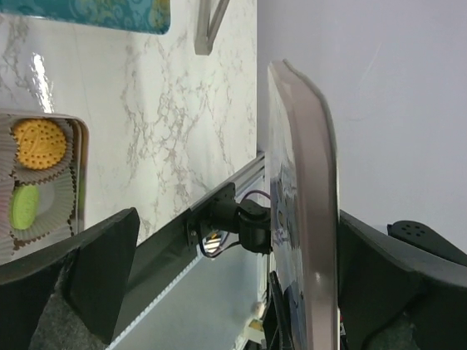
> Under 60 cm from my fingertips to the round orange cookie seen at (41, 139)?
Yes
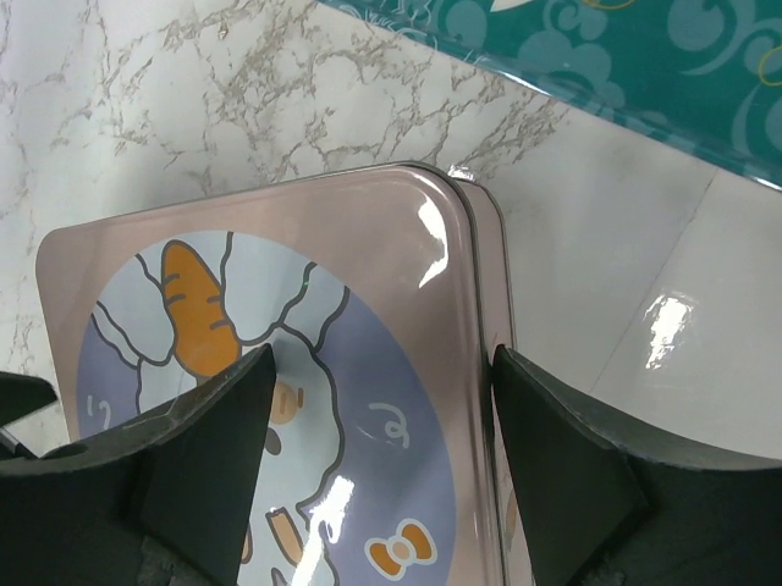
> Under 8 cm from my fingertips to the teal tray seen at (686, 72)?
No
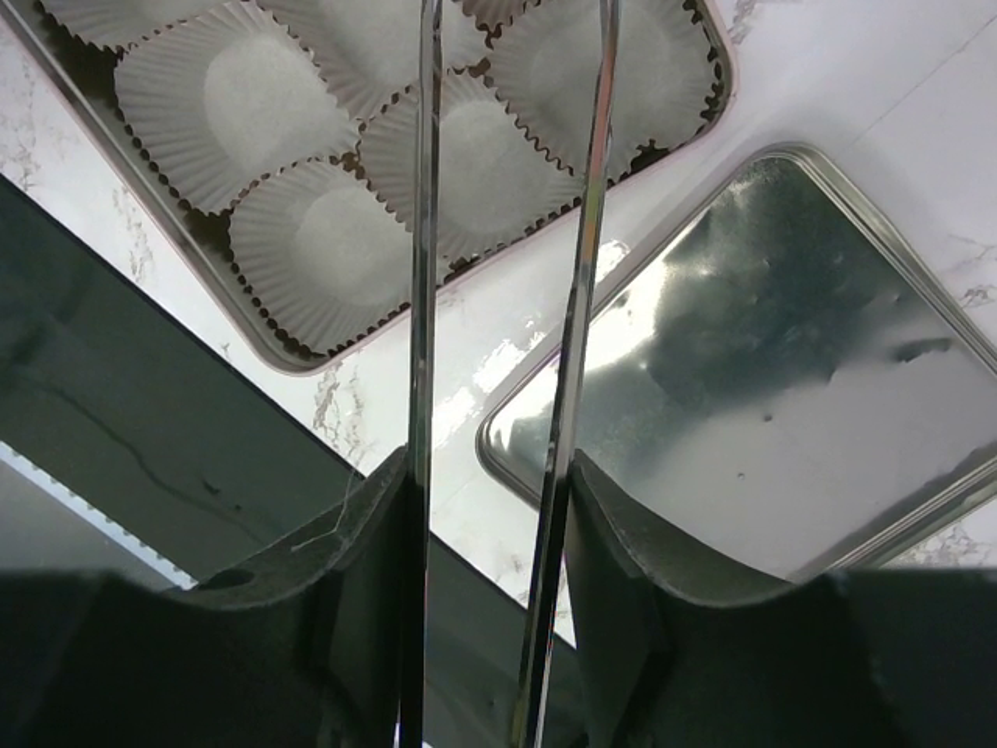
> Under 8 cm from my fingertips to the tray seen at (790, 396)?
No
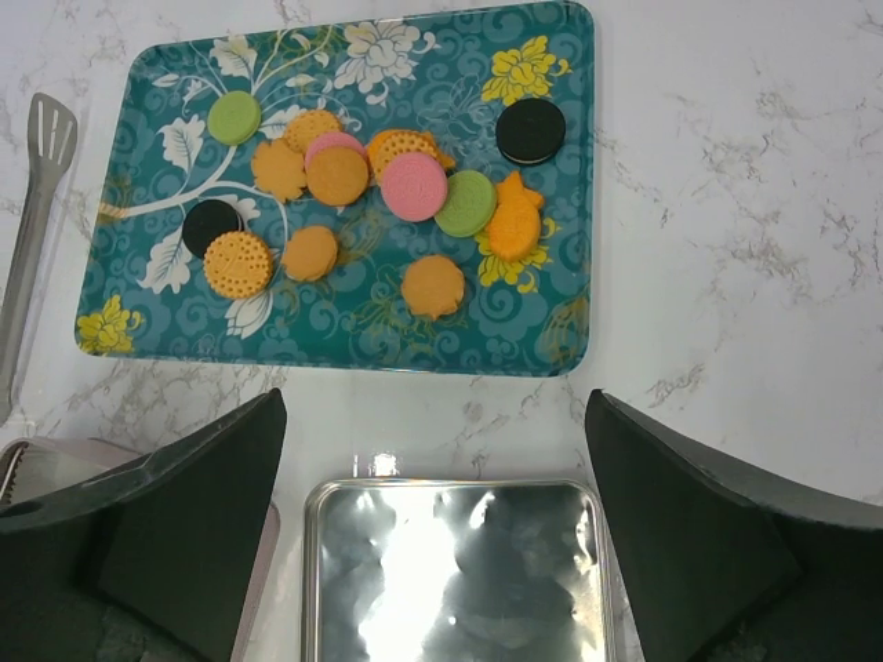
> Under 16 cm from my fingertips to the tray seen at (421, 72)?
No
